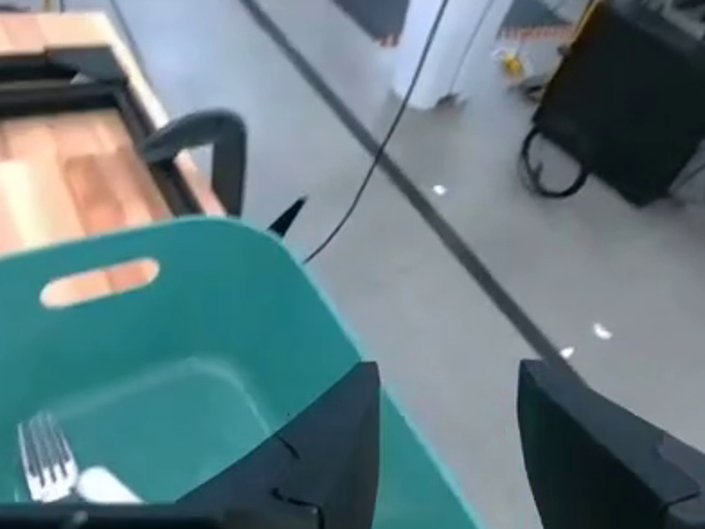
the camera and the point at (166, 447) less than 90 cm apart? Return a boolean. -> true
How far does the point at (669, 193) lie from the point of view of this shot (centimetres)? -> about 232.9 cm
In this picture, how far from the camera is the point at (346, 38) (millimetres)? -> about 2650 mm
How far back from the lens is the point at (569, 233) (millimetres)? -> about 2021 mm
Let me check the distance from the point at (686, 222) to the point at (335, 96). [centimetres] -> about 147.8 cm
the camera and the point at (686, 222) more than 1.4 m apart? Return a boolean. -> true
